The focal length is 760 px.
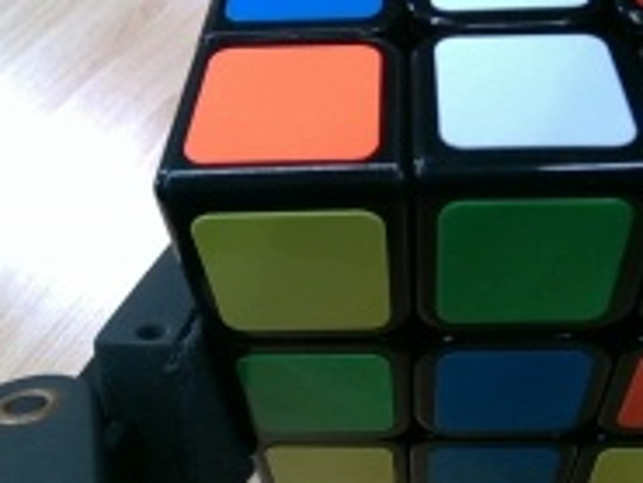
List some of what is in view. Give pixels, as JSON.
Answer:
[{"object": "puzzle cube", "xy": [460, 182]}]

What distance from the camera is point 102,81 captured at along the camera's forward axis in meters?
0.308

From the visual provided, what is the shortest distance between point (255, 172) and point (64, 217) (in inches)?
8.57

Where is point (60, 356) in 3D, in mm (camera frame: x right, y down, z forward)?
(-72, 32, 220)

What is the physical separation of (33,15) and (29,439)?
0.340 meters

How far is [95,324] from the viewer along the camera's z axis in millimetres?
223

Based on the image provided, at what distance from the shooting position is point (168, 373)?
0.240ft

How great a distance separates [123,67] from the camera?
0.308 meters

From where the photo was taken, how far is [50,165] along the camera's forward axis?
0.928 feet

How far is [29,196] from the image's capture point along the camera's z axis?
275 millimetres

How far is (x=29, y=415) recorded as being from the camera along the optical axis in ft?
0.238

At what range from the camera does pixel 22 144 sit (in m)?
0.299

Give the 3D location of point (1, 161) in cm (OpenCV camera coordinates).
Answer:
(-11.8, -3.0, 29.6)

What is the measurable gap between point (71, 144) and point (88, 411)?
0.231m
